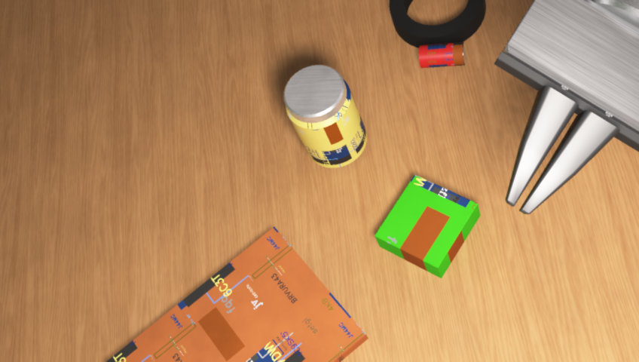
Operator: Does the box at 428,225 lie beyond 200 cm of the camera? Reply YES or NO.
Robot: NO
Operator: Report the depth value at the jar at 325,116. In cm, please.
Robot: 91.0
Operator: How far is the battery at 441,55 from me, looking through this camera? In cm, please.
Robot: 100.6
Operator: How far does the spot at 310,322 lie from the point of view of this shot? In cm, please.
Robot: 90.4
